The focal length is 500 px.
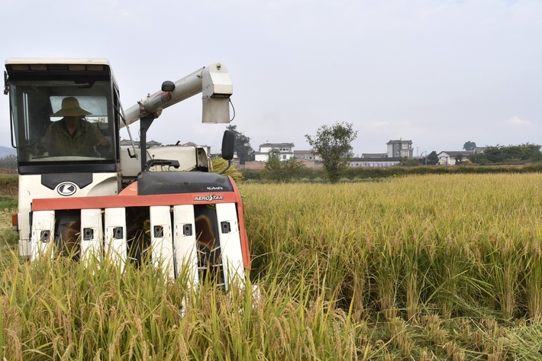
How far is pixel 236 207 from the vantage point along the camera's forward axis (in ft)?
13.7

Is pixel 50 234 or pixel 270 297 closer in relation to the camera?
pixel 270 297

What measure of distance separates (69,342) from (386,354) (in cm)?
195

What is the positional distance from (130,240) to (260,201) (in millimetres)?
4503

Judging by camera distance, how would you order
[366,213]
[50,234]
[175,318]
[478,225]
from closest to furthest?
[175,318]
[50,234]
[478,225]
[366,213]

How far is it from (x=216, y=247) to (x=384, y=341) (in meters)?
1.43

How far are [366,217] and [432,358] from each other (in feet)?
9.57

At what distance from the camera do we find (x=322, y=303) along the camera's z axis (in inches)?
95.1

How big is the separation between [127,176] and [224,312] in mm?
3571

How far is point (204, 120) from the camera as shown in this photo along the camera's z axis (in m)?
5.73

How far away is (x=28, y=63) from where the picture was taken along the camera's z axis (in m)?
4.28

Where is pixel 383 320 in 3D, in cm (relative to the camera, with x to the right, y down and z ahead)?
(96, 120, 418)

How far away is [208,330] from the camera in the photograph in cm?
214

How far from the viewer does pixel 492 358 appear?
10.0 feet

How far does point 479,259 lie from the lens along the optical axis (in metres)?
4.21

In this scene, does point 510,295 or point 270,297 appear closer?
point 270,297

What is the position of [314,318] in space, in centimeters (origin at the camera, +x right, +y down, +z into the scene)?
(20, 63, 225)

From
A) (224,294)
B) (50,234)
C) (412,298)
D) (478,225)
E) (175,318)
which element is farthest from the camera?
(478,225)

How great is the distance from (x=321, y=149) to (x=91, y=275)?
20.1 meters

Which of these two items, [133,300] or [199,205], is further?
[199,205]

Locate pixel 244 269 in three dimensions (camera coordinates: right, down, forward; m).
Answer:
(-0.19, 0.64, 3.57)

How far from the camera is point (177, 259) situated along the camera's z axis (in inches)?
149

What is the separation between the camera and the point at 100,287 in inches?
99.3
